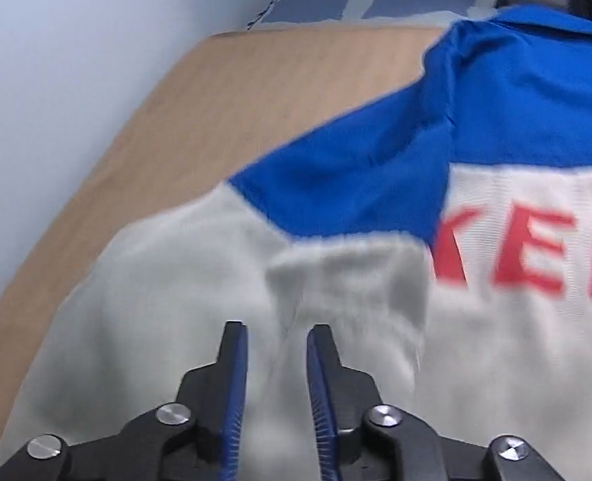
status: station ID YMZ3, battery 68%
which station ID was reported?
YMZ3
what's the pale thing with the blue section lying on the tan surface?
a garment, maybe a jacket or shirt
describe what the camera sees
A two-fingered gripper is over a white and blue garment with red lettering, spread on a tan surface beside a pale wall or panel.
Distance, the spot at (19,327) to the jacket at pixel (506,363) (m)?
0.355 m
Which would the camera see as farther away: the spot at (344,177) or the spot at (99,49)?
the spot at (99,49)
What's the camera depth reading for the spot at (155,195) (m)?
0.354 m
What's the distance from my viewpoint to the jacket at pixel (506,363) (m)?
0.180 m
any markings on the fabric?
Yes, there are large red letters on the white part, with KE readable.
